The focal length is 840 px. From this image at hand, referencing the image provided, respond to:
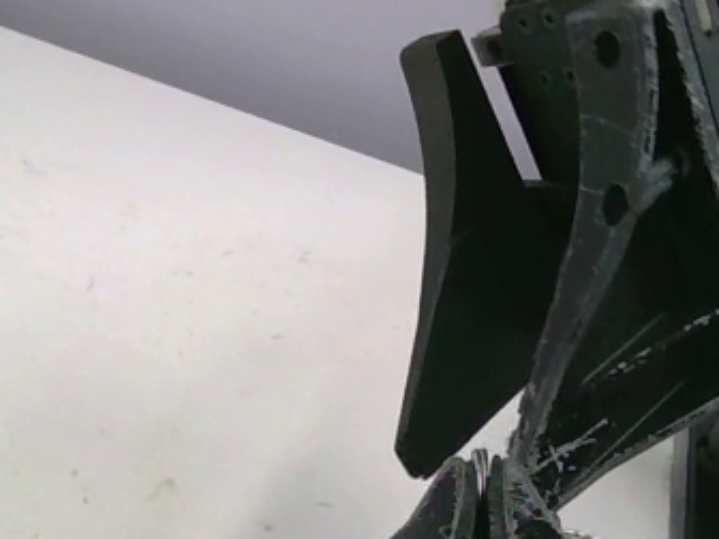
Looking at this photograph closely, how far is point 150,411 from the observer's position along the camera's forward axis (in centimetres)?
42.3

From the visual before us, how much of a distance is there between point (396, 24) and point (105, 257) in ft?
1.096

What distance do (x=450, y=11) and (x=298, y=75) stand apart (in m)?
0.151

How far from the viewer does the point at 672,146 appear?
18.6 cm

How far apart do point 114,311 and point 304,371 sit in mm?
109

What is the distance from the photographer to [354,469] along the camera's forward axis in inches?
16.25

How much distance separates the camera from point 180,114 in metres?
0.718

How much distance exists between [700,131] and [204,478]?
0.287 m

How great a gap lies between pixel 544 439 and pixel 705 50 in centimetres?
9.4

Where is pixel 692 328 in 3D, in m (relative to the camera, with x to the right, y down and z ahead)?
(0.083, 0.014, 0.202)

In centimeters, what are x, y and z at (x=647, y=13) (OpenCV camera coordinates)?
(5.8, -5.2, 17.0)

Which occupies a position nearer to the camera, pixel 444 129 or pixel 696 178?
pixel 696 178

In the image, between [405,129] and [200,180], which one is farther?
[405,129]

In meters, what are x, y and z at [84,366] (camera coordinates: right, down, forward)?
(-0.137, 0.050, 0.443)

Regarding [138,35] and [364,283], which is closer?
[364,283]

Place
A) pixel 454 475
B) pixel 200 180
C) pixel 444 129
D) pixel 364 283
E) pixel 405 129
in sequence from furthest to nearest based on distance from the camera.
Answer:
pixel 405 129, pixel 200 180, pixel 364 283, pixel 444 129, pixel 454 475

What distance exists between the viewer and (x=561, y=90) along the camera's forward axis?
219 millimetres

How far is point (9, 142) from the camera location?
0.624 meters

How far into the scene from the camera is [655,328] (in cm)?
20.2

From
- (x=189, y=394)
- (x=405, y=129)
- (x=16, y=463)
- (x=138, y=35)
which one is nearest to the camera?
(x=16, y=463)

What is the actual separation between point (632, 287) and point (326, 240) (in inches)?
16.01

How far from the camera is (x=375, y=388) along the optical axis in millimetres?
470

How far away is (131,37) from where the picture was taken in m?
0.821
